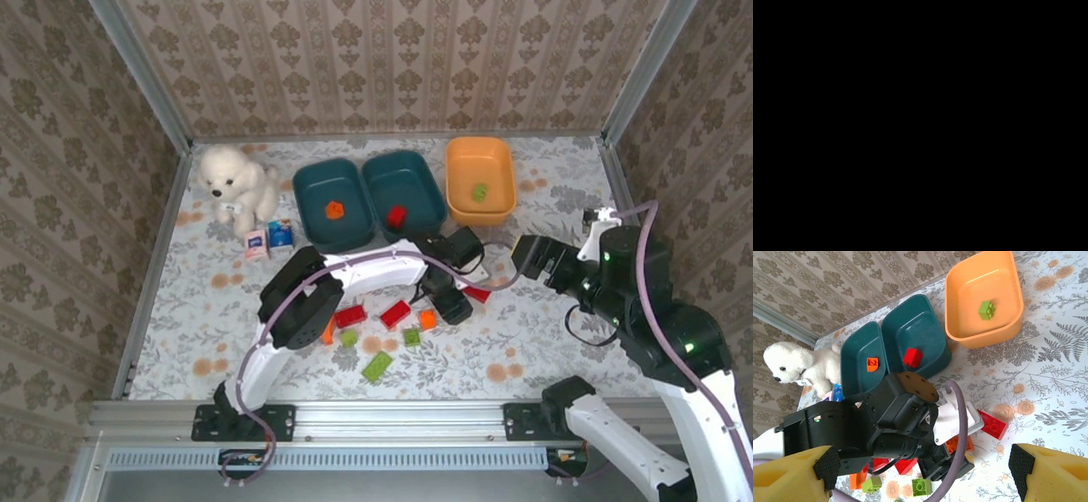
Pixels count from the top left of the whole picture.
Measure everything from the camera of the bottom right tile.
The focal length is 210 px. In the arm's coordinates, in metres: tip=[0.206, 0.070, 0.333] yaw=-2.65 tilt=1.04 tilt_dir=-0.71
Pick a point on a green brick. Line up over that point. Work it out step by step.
Green brick: pixel (987, 309)
Going straight down, the gripper lands at: (1025, 475)
Offset right in the picture: about 0.005 m (measured parallel to the ground, though from here the point appears left of the landing spot)
Offset up in the picture: about 0.336 m
Picture right, in the arm's axes = (cos(yaw), sin(yaw)) = (cos(-2.65), sin(-2.65)) = (-0.882, -0.472)
Picture up, in the arm's axes = (-sin(yaw), cos(yaw)) = (0.472, -0.882)
Move = offset right * picture right + offset up * picture up = 0.005 * (-0.882, -0.472) + 0.336 * (0.472, -0.882) = (0.154, -0.299) m
Target = tip + move = (0.206, 0.070) + (0.154, -0.299) = (0.360, -0.229) m
Distance to move = sqrt(0.154^2 + (-0.299)^2) = 0.336 m
Lined up before the move (within 0.02 m)? 0.336 >= 0.02, so no
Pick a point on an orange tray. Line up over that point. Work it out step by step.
Orange tray: pixel (983, 341)
Going straight down, the gripper lands at: (1025, 475)
Offset right in the picture: about -0.016 m
Offset up in the picture: about 0.254 m
Picture right, in the arm's axes = (cos(yaw), sin(yaw)) = (cos(-2.65), sin(-2.65)) = (-0.882, -0.472)
Picture up, in the arm's axes = (-sin(yaw), cos(yaw)) = (0.472, -0.882)
Move = offset right * picture right + offset up * picture up = -0.016 * (-0.882, -0.472) + 0.254 * (0.472, -0.882) = (0.134, -0.216) m
Target = tip + move = (0.206, 0.070) + (0.134, -0.216) = (0.340, -0.146) m
Distance to move = sqrt(0.134^2 + (-0.216)^2) = 0.254 m
Lined up before the move (within 0.02 m)? 0.254 >= 0.02, so no
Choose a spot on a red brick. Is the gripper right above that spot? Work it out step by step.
Red brick: pixel (913, 357)
Going straight down, the gripper lands at: (1025, 475)
Offset right in the picture: about -0.195 m
Offset up in the picture: about 0.279 m
Picture right, in the arm's axes = (cos(yaw), sin(yaw)) = (cos(-2.65), sin(-2.65)) = (-0.882, -0.472)
Picture up, in the arm's axes = (-sin(yaw), cos(yaw)) = (0.472, -0.882)
Move = offset right * picture right + offset up * picture up = -0.195 * (-0.882, -0.472) + 0.279 * (0.472, -0.882) = (0.304, -0.154) m
Target = tip + move = (0.206, 0.070) + (0.304, -0.154) = (0.510, -0.084) m
Distance to move = sqrt(0.304^2 + (-0.154)^2) = 0.341 m
Lined up (within 0.02 m)? 0.341 >= 0.02, so no
